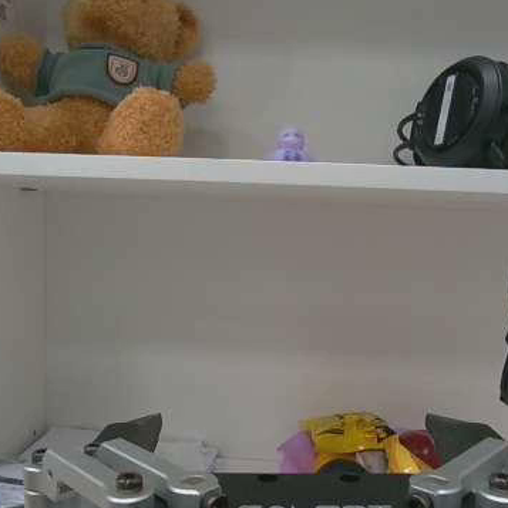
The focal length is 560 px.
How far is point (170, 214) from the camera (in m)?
0.68
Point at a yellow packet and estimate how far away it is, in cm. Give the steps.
Pixel: (339, 434)
Endpoints: (312, 437), (389, 427)
Size in pixels = √((389 − 312)² + (437 − 427)²) = 78 px
Real size ≈ 8.5 cm
Depth = focal length × real size ÷ size in pixels = 560 × 8.5 ÷ 78 = 61.0 cm
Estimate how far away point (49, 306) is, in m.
0.71
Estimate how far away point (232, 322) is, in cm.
69.3
